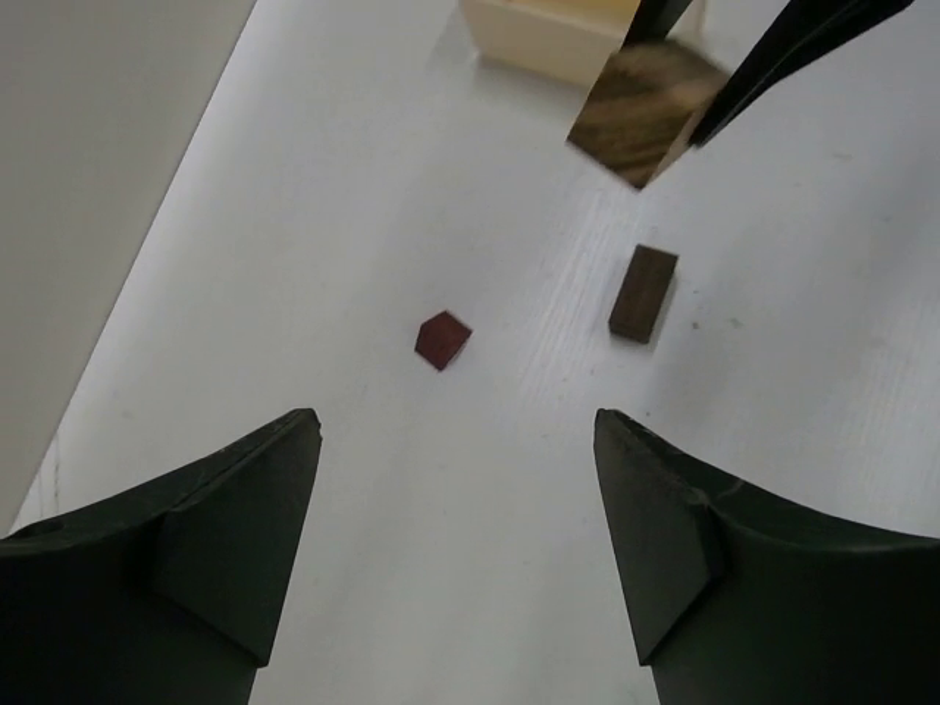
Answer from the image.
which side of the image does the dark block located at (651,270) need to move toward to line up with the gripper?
left

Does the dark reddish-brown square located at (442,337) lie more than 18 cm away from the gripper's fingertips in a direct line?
yes

